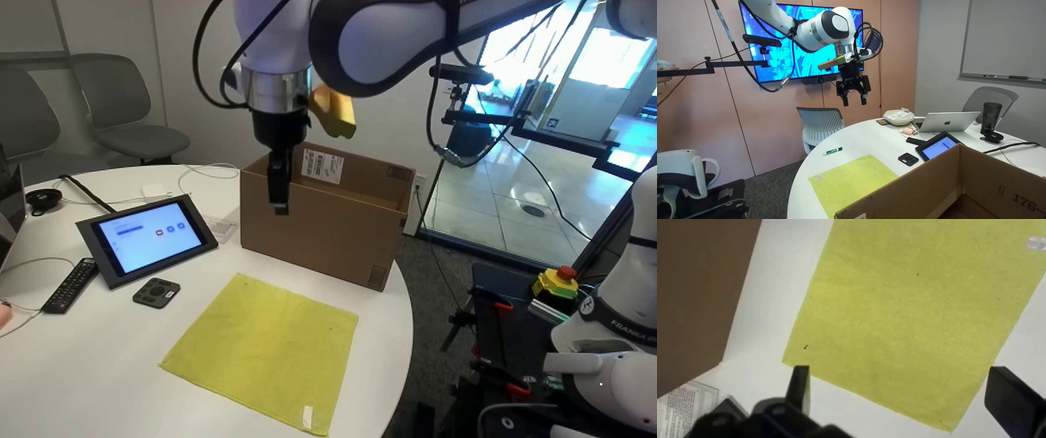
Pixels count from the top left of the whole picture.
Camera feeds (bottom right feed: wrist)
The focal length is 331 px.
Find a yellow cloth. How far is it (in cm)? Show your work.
Location: (916, 293)
Edges: (821, 254), (1015, 324)
Size in pixels = sqrt((1015 - 821)^2 + (324 - 254)^2) = 206 px
Actual size ≈ 31.4 cm
Distance = focal length * actual size / size in pixels = 331 * 31.4 / 206 = 50.5 cm
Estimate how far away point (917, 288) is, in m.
0.51
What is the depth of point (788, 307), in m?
0.57
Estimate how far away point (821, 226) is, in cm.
52.7
